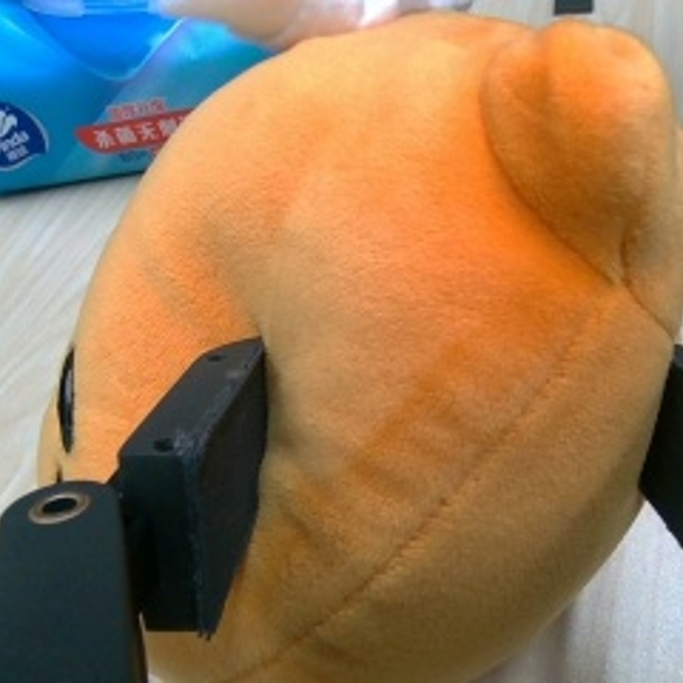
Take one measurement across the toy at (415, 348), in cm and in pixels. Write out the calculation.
Real size: about 8.6 cm
Opposite edges: (78, 348), (670, 348)
Size in pixels = 670 - 78 = 592 px
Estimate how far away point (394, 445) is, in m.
0.08
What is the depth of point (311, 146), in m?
0.08
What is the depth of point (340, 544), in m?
0.08
